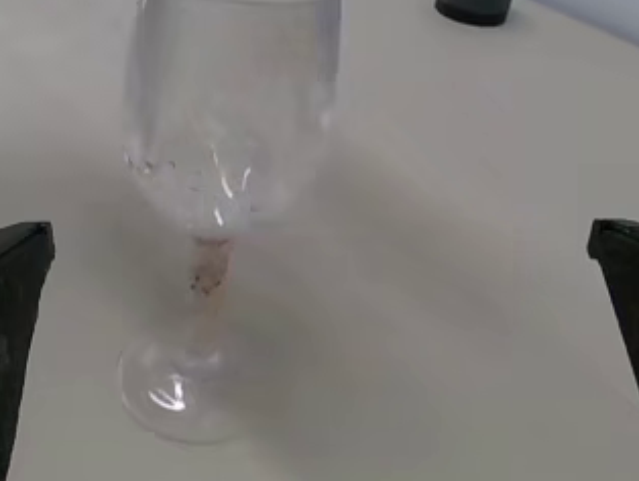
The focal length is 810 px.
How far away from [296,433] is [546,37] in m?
0.471

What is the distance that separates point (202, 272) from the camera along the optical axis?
0.945 ft

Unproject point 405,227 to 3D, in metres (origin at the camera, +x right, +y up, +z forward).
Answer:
(0.045, 0.008, 0.431)

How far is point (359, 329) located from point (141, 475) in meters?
0.119

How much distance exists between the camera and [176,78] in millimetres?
222

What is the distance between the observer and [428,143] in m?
0.503

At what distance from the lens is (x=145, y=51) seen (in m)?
0.225

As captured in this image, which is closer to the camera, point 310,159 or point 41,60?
point 310,159

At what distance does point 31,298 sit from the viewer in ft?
0.306

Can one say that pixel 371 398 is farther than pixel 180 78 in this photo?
Yes

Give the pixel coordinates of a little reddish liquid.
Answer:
[206, 272]

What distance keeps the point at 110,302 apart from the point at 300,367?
0.087m

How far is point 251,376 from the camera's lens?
13.09 inches

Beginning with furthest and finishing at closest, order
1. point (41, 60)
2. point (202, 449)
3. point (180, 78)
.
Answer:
point (41, 60) → point (202, 449) → point (180, 78)

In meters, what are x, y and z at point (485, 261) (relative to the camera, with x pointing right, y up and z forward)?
(0.082, -0.010, 0.417)

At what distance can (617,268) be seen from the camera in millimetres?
103

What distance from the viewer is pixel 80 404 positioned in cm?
30.7

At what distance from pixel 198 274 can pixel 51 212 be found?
0.137m
